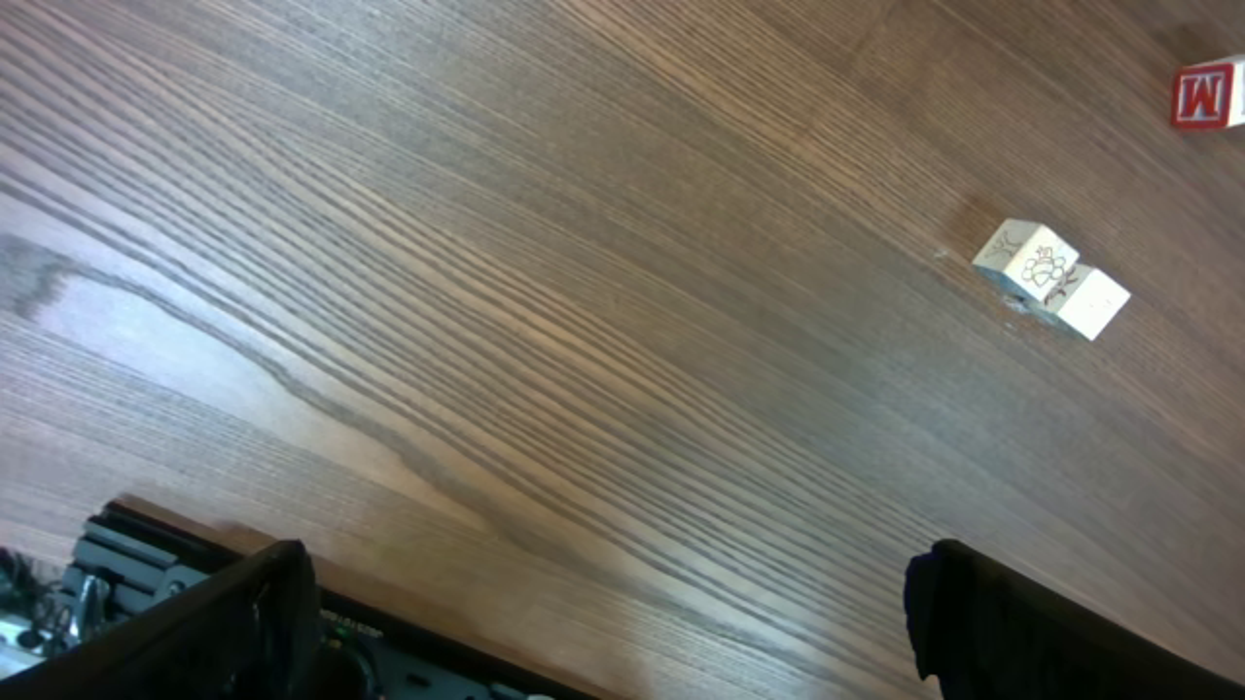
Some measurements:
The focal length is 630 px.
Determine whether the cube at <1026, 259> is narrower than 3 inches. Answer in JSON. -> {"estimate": true}
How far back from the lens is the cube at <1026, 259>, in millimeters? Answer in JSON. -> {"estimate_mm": 322}
